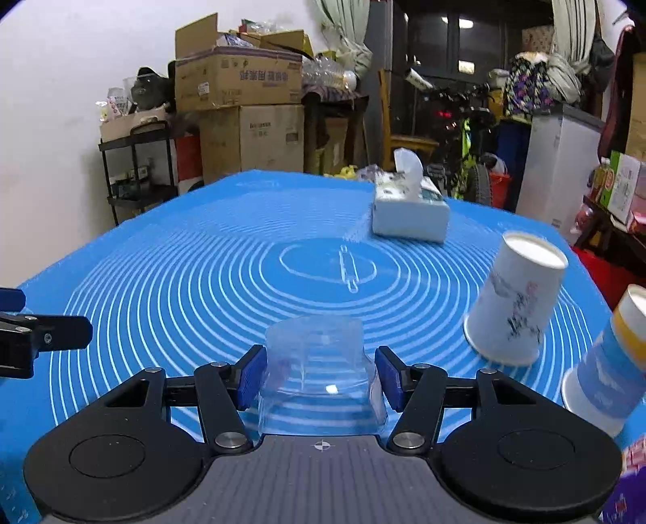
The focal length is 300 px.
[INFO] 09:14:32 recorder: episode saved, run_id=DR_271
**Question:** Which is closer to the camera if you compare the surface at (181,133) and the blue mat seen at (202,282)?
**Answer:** The blue mat seen at (202,282) sits closer.

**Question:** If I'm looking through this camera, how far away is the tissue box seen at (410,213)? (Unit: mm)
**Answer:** Approximately 329 mm.

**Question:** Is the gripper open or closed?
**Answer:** Open, with jaws apart

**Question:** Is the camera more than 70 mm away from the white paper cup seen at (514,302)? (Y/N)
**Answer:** Y

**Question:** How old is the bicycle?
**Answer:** Can't tell from the photo

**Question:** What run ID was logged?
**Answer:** The logged run ID is DR_271.

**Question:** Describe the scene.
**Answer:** A black gripper with blue-tipped fingers reaches over a table with a blue covering patterned with white curved lines. A clear plastic cup, two paper cups and a tissue box stand on it. Behind the table are cardboard boxes, a black shelf, a bicycle and light green curtains.

